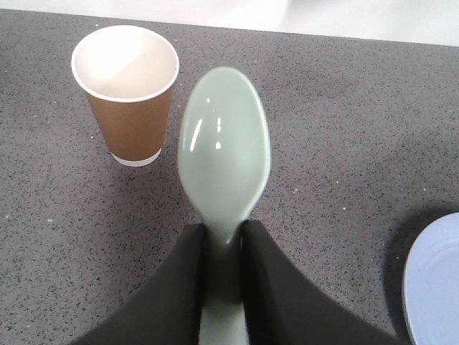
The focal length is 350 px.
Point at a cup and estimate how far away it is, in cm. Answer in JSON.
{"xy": [125, 65], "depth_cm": 34.3}
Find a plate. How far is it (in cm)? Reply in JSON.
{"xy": [431, 274], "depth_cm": 36.6}
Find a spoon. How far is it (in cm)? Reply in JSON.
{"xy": [224, 141], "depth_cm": 12.4}
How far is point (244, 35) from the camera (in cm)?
54.0
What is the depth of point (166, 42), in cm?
32.6
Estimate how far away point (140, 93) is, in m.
0.368
